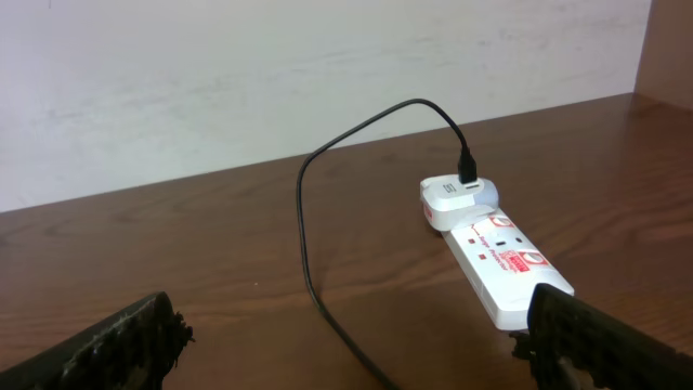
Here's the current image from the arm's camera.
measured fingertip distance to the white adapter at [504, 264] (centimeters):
24.4
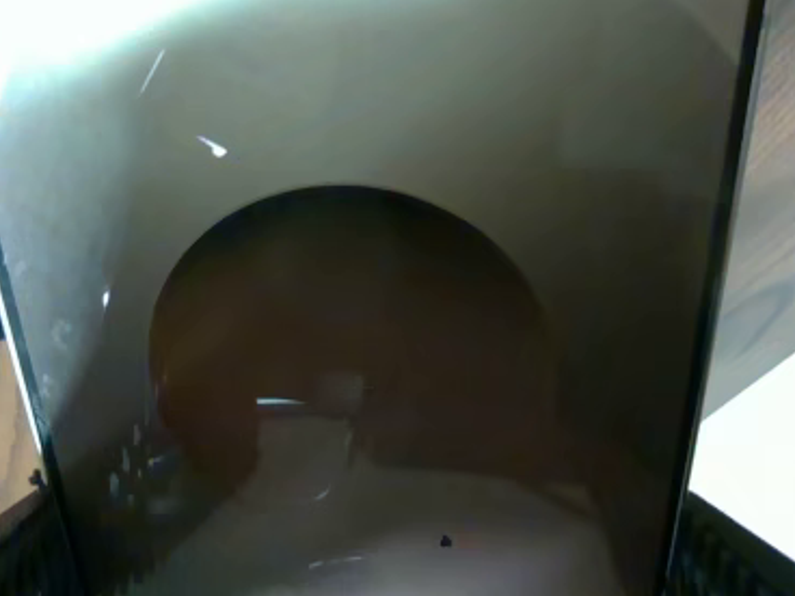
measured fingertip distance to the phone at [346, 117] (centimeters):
5.7
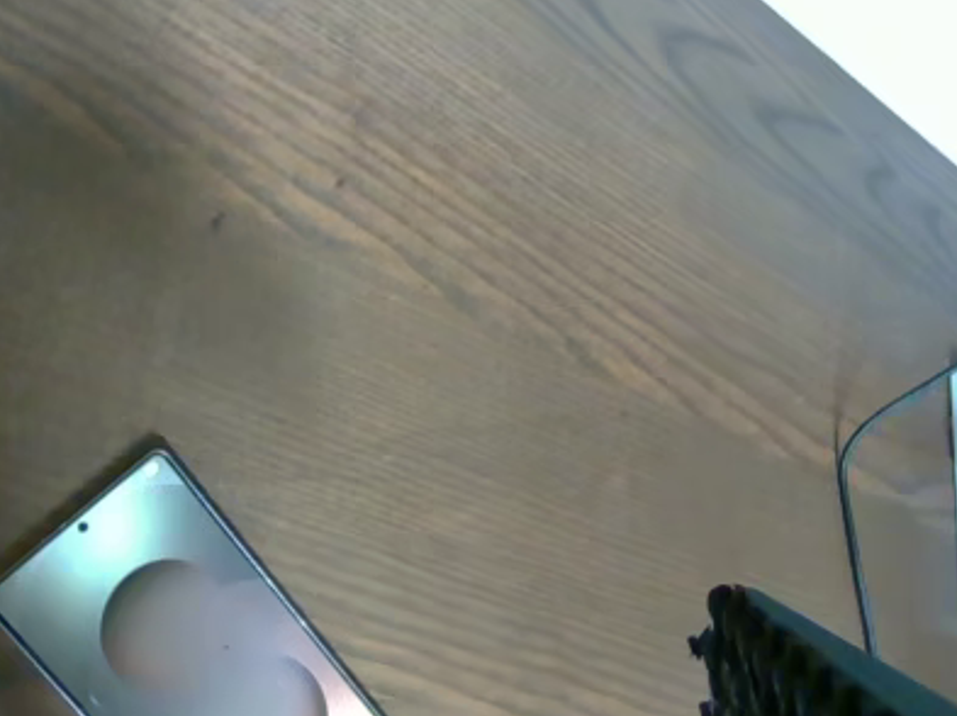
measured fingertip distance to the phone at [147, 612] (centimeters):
21.7
